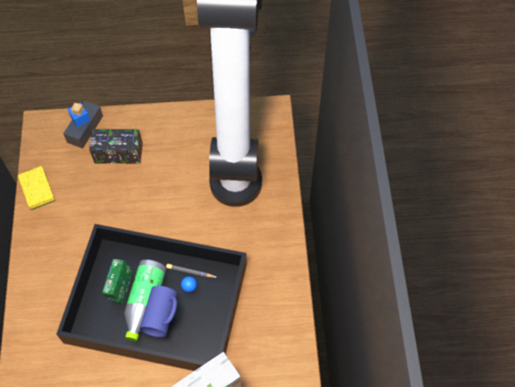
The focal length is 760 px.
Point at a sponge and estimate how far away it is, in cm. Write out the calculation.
Location: (36, 188)
Opposite edges: (24, 192), (48, 183)
Span in pixels = sqrt((48 - 24)^2 + (192 - 183)^2) = 26 px
Real span ≈ 6.8 cm
Distance from the camera = focal length * real span / span in pixels = 760 * 6.8 / 26 = 198.8 cm
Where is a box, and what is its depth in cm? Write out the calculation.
Location: (116, 146)
Opposite edges: (89, 146), (142, 146)
Span in pixels = 142 - 89 = 53 px
Real span ≈ 14.1 cm
Distance from the camera = focal length * real span / span in pixels = 760 * 14.1 / 53 = 202.2 cm
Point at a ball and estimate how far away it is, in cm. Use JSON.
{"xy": [188, 284], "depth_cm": 191.4}
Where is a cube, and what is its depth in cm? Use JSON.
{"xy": [79, 118], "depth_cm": 210.4}
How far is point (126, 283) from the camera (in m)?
1.94
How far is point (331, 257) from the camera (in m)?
2.27
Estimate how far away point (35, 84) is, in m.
3.13
